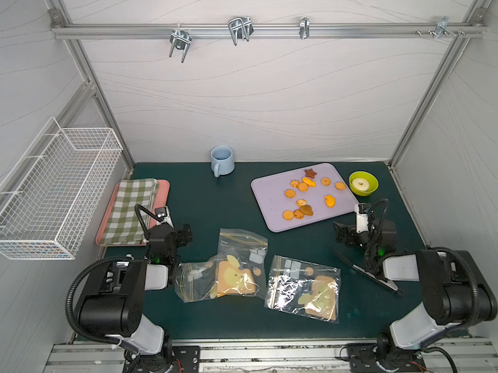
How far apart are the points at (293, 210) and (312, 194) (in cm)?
11.5
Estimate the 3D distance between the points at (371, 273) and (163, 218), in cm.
59.5
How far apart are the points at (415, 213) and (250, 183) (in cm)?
69.2
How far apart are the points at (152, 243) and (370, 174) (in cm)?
88.8
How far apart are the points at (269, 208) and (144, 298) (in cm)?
65.0
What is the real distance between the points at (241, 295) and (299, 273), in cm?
21.4
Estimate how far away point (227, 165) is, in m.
1.157
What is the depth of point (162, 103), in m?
1.045
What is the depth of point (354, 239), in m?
0.874
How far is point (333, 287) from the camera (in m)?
0.864
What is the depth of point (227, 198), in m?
1.123
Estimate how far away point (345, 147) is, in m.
1.205
